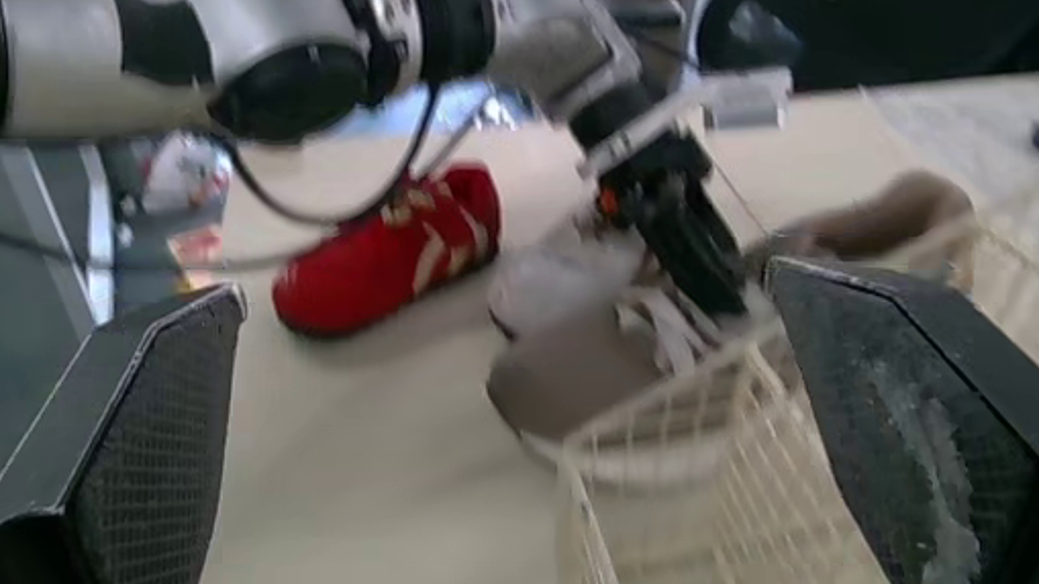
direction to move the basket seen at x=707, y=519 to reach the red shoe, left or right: left
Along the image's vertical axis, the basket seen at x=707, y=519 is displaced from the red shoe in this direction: down.
